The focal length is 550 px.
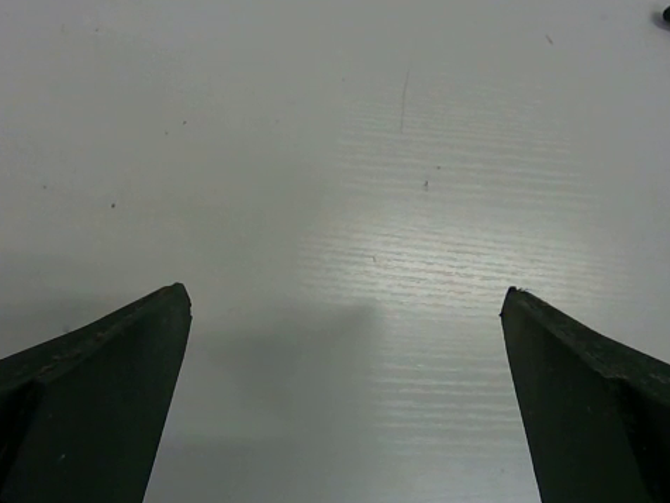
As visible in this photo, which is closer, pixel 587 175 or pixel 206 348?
pixel 206 348

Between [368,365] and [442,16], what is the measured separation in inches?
6.06

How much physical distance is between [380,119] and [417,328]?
8.8 cm

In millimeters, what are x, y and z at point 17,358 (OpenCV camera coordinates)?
(-55, 18, 99)

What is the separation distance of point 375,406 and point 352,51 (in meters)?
0.146

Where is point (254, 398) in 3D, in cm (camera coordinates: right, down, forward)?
(-3.0, 5.5, 21.3)

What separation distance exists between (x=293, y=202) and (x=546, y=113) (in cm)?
12.2

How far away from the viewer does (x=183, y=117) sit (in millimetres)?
216

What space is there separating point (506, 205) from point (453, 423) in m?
0.094

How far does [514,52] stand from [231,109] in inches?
5.07

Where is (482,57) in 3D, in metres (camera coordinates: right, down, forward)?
(0.066, -0.087, 0.239)

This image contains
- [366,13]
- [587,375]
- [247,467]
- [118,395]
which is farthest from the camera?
[366,13]

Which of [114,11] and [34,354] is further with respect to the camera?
[114,11]

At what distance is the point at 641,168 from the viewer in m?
0.248

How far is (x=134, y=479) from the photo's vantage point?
0.396 feet

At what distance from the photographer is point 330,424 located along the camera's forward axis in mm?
217

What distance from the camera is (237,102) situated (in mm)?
220

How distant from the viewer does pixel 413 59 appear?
233mm

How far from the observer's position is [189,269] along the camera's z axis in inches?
8.36

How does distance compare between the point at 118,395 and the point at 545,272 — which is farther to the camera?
the point at 545,272

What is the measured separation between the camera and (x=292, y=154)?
222 mm

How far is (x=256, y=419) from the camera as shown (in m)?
0.212

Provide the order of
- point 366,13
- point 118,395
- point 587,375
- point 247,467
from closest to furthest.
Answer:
point 587,375 → point 118,395 → point 247,467 → point 366,13
